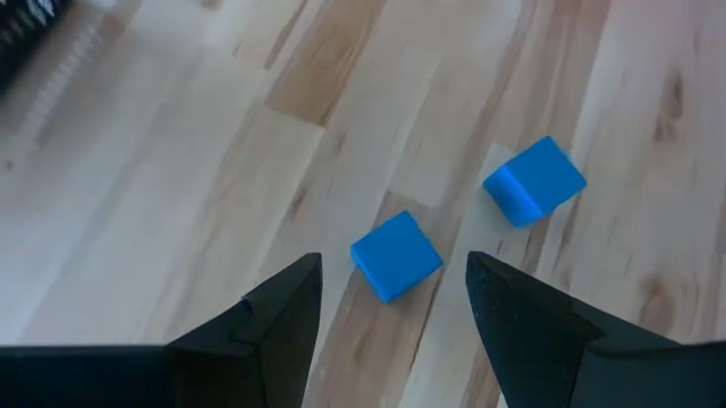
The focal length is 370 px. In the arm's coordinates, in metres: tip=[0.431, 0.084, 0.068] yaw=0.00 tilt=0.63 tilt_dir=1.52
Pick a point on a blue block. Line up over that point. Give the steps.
Blue block: pixel (397, 258)
Spot straight below the gripper: (385, 284)
Gap right in the picture: about 0.006 m
Gap up in the picture: about 0.011 m
Picture right, in the arm's axes = (cos(yaw), sin(yaw)) = (cos(0.00), sin(0.00)) = (1.000, 0.000)
Picture up, in the arm's axes = (-sin(yaw), cos(yaw)) = (0.000, 1.000)
Move = gap right * picture right + gap up * picture up = 0.006 * (1.000, 0.000) + 0.011 * (0.000, 1.000) = (0.006, 0.011) m
New position = tip + move = (0.431, 0.084) + (0.006, 0.011) = (0.437, 0.095) m
Distance to move = sqrt(0.006^2 + 0.011^2) = 0.013 m
Already lined up (within 0.02 m)? 0.013 < 0.02, so yes
